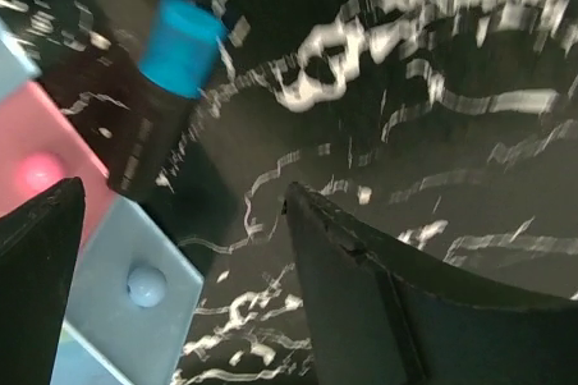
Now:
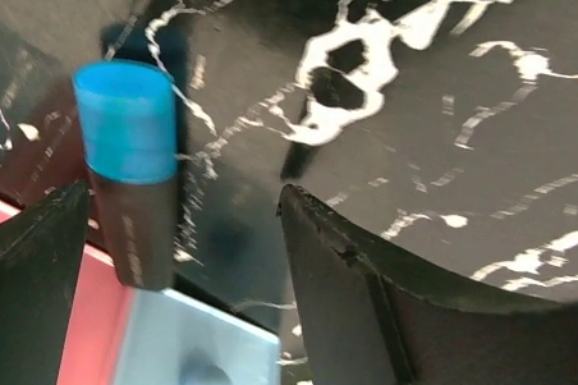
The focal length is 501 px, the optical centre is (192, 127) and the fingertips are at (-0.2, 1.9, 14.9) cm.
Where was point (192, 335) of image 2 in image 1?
[144, 248]
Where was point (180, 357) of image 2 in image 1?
[133, 256]
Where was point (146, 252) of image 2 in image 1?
[144, 159]
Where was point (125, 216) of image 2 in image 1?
[146, 119]
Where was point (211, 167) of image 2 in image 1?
[217, 107]
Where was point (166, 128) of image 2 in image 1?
[206, 58]
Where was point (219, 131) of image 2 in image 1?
[234, 78]
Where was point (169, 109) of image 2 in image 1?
[212, 46]
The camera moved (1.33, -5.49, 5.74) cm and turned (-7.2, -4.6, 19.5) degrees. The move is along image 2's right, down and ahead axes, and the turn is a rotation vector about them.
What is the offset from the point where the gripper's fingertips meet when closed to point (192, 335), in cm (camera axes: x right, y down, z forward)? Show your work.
Match in image 1: (144, 248)
Lens distortion: small
With the camera's turn undone = (144, 248) rotated by (7.2, 4.6, -19.5) degrees = (216, 186)
Disparity in y = 186 - 335 = -149 px
Pixels from centre = 186 - 127 = 59 px
Depth = (focal length × move down - pixels from centre × move ahead) / disparity = (501 × (-5.49) - 59 × 5.74) / (-149) = (-2750.49 - 338.66) / (-149) = -3089.15 / (-149) = 20.7 cm
Right of the camera = (x - centre x) × depth / focal length = (192 - 192) × 20.7 / 501 = 0.0 cm
Down from the camera = (y - centre y) × depth / focal length = (335 - 127) × 20.7 / 501 = 8.6 cm
Offset = (right, down, depth) - fingertips = (0.0, 8.6, 20.7) - (-0.2, 1.9, 14.9) = (0.2, 6.7, 5.8) cm
Between the fingers? no
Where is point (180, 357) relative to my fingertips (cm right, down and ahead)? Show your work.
Match in image 1: (133, 256)
Lens distortion: small
With the camera's turn undone = (133, 256) rotated by (7.2, 4.6, -19.5) degrees = (208, 197)
Disparity in y = 197 - 357 = -160 px
Pixels from centre = 197 - 127 = 70 px
Depth = (focal length × move down - pixels from centre × move ahead) / disparity = (501 × (-5.49) - 70 × 5.74) / (-160) = (-2750.49 - 401.8) / (-160) = -3152.29 / (-160) = 19.7 cm
Right of the camera = (x - centre x) × depth / focal length = (180 - 192) × 19.7 / 501 = -0.5 cm
Down from the camera = (y - centre y) × depth / focal length = (357 - 127) × 19.7 / 501 = 9.0 cm
Offset = (right, down, depth) - fingertips = (-0.5, 9.0, 19.7) - (-0.2, 1.9, 14.9) = (-0.3, 7.1, 4.8) cm
Between the fingers? no
